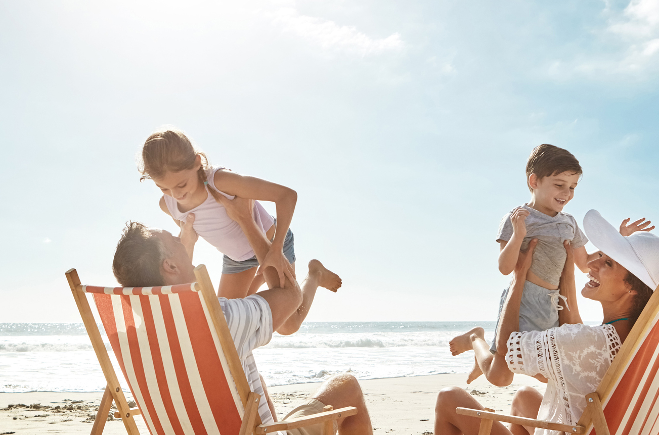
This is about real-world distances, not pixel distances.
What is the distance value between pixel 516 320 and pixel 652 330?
2.00 ft

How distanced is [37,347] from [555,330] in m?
18.8

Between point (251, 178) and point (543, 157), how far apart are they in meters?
1.71

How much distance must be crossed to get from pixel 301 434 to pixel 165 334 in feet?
2.81

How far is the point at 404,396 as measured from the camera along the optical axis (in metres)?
8.19

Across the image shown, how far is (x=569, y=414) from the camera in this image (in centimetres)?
229

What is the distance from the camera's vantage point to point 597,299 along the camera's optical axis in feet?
7.86

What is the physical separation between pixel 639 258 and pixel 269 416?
1.56m

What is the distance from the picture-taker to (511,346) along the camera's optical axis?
243 centimetres

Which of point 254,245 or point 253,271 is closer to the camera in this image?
point 254,245

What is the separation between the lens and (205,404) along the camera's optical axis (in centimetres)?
220

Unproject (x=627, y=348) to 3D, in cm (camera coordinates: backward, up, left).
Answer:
(-210, -46, -103)

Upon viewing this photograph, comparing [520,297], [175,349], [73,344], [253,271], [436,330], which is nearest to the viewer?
[175,349]

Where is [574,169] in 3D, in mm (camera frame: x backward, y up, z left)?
(-3487, 272, -1403)

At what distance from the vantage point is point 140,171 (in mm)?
3350

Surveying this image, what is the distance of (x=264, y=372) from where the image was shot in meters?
12.2

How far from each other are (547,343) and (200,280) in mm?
1344

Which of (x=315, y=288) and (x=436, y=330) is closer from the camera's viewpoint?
(x=315, y=288)

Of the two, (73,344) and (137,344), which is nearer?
(137,344)

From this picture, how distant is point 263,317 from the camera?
2.32 m

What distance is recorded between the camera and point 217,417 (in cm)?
220

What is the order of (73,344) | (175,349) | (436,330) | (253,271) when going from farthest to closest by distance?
(436,330), (73,344), (253,271), (175,349)

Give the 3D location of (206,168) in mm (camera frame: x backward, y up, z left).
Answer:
(-3492, 291, 744)
